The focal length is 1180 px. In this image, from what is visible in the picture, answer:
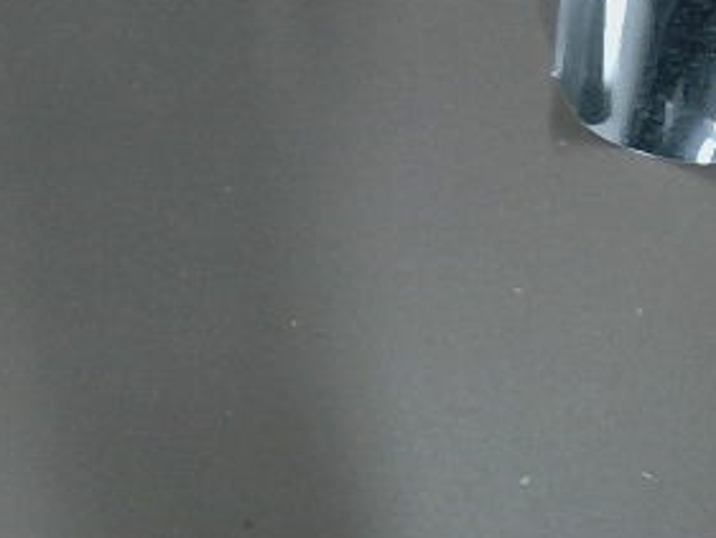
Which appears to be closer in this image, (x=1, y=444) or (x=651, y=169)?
(x=651, y=169)

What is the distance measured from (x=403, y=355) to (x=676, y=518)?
0.09 m

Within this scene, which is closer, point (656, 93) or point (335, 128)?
point (656, 93)

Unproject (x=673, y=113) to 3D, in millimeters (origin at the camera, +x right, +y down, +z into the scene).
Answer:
(88, -43, 323)

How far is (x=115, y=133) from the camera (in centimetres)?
34.7

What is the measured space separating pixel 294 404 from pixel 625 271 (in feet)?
0.34

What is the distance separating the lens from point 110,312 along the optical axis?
35.4 centimetres

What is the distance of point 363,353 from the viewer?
0.35m

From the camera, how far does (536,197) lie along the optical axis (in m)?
0.34

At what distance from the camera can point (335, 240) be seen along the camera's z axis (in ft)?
1.14

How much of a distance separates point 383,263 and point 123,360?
8.3 centimetres

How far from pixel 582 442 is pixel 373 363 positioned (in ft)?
0.22

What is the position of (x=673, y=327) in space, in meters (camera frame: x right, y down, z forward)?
(0.092, 0.017, 0.342)

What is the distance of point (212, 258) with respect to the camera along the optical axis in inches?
13.77

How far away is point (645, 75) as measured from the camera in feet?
1.05

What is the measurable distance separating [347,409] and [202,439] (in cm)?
4.4

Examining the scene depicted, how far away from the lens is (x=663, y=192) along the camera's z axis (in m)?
0.34

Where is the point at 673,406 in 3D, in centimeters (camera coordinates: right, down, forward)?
(9.3, 4.0, 34.5)

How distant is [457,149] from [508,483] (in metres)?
0.10

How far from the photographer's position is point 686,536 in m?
0.35

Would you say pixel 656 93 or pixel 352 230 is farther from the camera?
pixel 352 230
